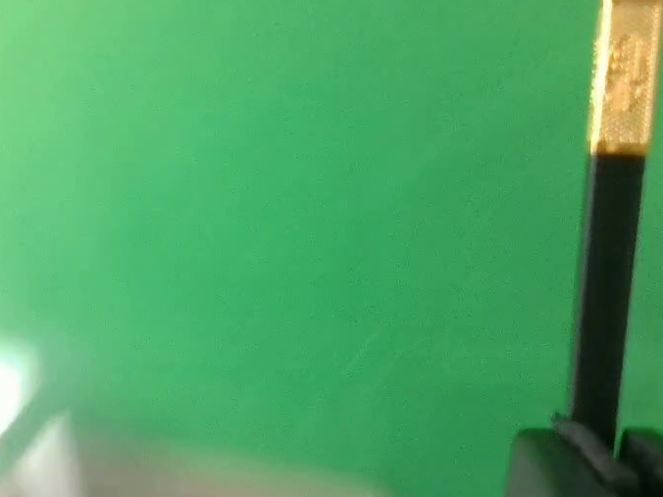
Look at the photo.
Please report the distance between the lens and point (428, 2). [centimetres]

Point (428, 2) sits about 37.7 cm away.

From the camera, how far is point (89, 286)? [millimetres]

Maybe 479 mm.

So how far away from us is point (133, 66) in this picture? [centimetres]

That's 42.6 cm.

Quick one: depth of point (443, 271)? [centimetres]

Its depth is about 41.6 cm.

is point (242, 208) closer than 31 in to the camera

yep

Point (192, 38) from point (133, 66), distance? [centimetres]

Estimated: 3.5 cm.

